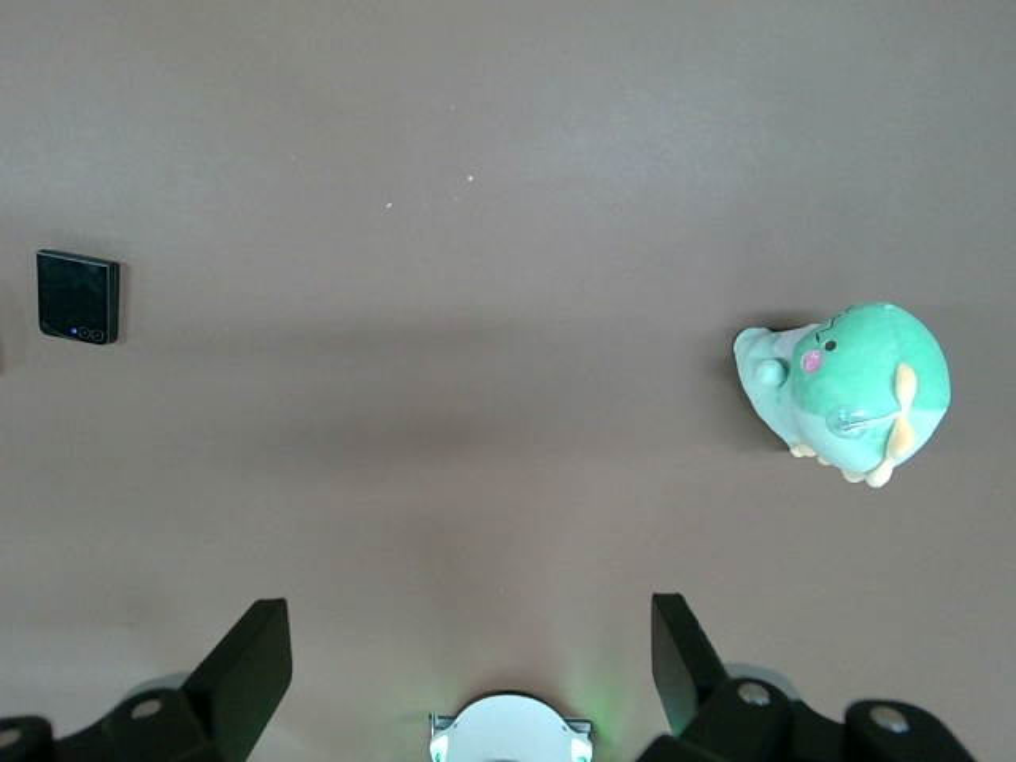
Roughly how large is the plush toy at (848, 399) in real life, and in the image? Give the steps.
True size ≈ 15.0 cm
Edge pixels: (763, 418), (947, 378)
Size in the image = √((947 - 763)² + (418 - 378)²) = 188 px
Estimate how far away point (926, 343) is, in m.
0.416
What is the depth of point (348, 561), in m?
0.671
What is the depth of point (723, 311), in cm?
58.1
